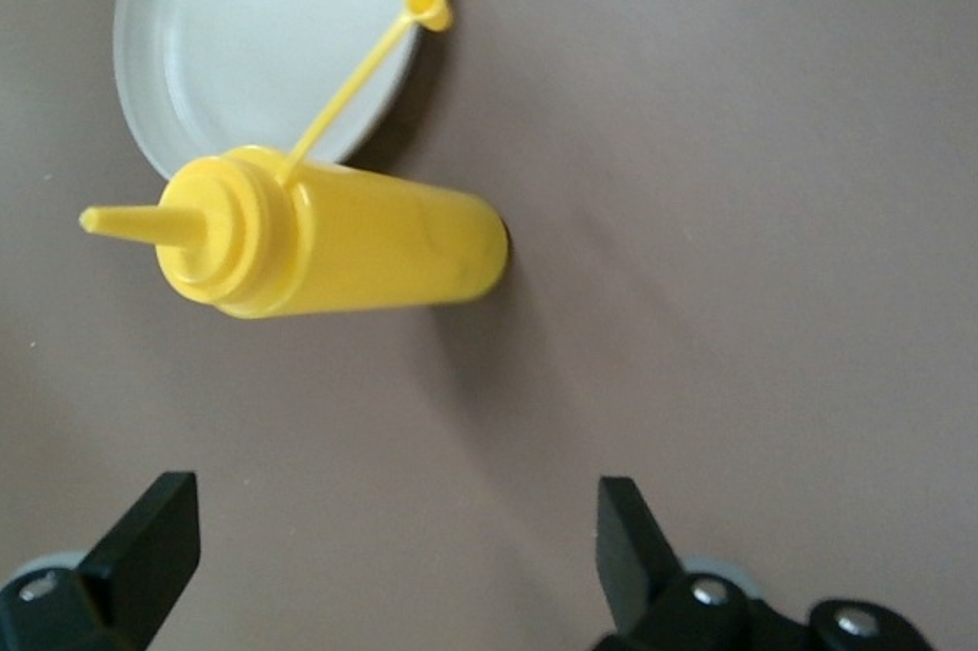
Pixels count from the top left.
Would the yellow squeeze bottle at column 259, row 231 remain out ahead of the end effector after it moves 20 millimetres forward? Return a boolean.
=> false
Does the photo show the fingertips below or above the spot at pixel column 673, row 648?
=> above
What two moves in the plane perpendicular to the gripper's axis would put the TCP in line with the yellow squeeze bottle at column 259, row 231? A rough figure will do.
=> left by 0.04 metres, up by 0.06 metres
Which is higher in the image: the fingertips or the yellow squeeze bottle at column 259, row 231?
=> the yellow squeeze bottle at column 259, row 231
